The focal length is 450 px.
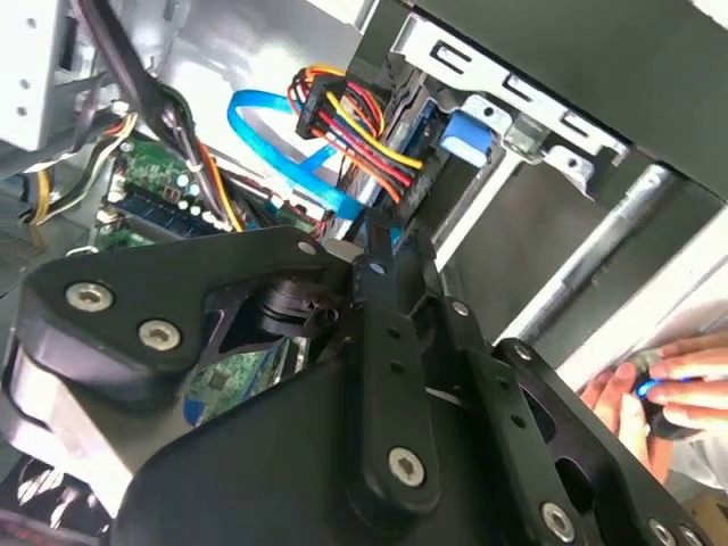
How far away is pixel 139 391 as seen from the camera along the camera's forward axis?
0.209 ft

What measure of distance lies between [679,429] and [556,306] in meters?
0.296

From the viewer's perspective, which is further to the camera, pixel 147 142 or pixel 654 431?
pixel 654 431

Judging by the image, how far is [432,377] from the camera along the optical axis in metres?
0.110

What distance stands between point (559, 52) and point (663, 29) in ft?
0.091

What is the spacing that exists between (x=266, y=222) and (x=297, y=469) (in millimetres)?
224

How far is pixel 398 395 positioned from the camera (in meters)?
0.074

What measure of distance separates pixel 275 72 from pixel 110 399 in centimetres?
27.3

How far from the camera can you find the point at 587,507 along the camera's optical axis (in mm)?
88

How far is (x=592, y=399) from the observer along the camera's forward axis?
1.298 feet

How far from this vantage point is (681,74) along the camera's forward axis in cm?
12.9

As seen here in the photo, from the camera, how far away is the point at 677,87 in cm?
13.0

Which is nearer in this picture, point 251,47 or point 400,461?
point 400,461

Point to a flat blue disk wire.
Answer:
(274, 157)

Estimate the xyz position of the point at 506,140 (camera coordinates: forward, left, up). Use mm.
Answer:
(160, -52, 46)

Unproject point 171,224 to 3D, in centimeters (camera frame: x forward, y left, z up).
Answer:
(31.1, 13.2, 3.2)

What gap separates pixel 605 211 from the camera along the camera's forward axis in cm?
15.9

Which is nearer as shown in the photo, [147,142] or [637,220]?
[637,220]
